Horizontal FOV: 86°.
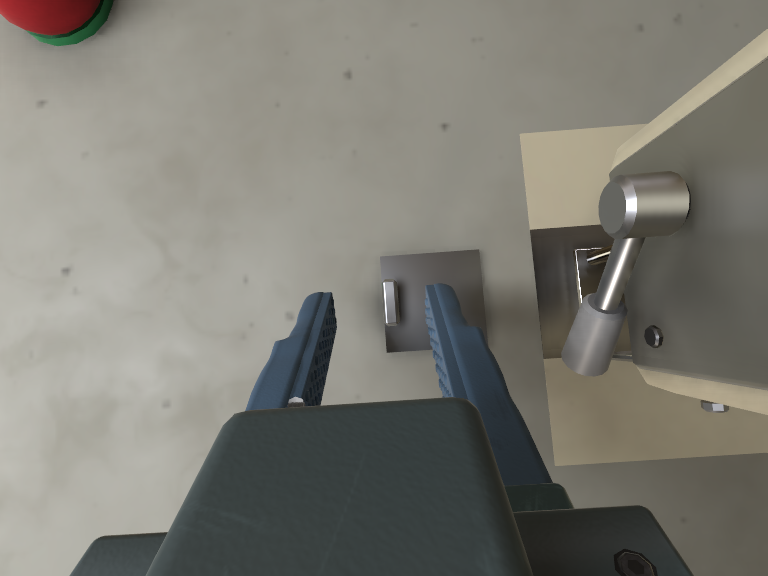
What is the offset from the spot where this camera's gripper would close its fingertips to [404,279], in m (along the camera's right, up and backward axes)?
(0.013, 0.012, -0.052)

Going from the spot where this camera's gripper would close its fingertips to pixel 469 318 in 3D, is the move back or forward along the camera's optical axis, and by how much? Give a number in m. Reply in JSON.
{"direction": "forward", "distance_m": 0.049}

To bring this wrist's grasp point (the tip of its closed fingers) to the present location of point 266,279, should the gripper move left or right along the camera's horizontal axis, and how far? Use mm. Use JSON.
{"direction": "left", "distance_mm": 63}

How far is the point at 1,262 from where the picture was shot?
22.9 cm

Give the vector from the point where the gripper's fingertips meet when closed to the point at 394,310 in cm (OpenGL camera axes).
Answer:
(0.7, -0.4, -3.7)

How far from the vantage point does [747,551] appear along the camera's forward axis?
205mm

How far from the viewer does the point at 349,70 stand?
235 mm

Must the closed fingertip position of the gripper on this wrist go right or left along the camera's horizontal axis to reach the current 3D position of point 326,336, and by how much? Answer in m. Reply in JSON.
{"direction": "left", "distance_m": 0.019}

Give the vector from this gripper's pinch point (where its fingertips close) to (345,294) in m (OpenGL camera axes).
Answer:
(-0.019, 0.004, -0.054)

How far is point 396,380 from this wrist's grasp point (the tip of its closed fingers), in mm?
65

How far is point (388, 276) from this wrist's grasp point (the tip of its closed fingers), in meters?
0.06

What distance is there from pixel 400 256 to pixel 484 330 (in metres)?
0.06

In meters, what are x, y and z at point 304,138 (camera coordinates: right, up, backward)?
(-0.045, 0.085, -0.232)

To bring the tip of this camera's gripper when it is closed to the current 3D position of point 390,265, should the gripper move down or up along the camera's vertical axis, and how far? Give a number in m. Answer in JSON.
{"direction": "up", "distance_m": 0.020}

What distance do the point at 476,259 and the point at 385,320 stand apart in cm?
6.1

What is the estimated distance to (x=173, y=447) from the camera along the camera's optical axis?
8.55 inches

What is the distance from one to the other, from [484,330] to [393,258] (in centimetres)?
6.2

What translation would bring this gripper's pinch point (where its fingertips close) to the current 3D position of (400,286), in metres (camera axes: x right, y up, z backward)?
(0.010, 0.008, -0.052)

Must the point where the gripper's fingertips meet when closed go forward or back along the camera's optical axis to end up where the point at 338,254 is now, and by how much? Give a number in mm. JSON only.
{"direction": "forward", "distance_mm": 56}

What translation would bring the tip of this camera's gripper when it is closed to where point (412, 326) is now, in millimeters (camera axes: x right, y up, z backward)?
(17, -13, -50)
